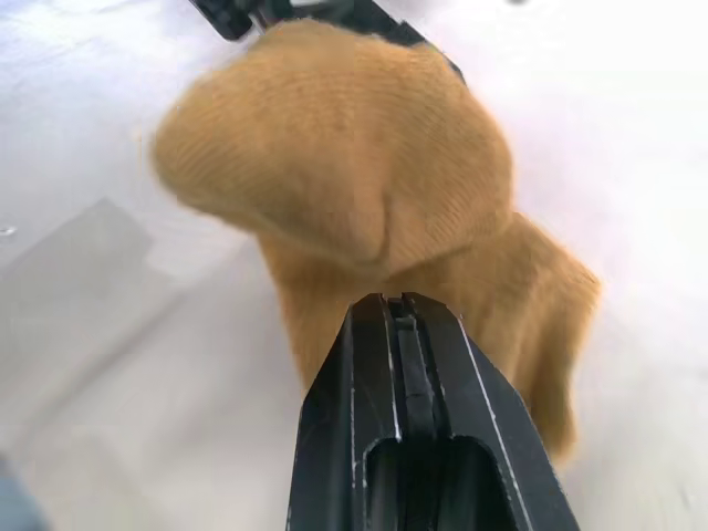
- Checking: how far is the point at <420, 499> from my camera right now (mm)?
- roughly 61 mm
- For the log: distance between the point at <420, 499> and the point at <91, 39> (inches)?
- roughly 9.7 in
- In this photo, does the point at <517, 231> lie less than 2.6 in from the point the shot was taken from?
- no
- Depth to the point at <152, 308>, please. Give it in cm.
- roughly 14.7 cm
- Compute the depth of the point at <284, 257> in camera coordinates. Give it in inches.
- roughly 3.9 in
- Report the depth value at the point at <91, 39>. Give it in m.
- roughly 0.210 m
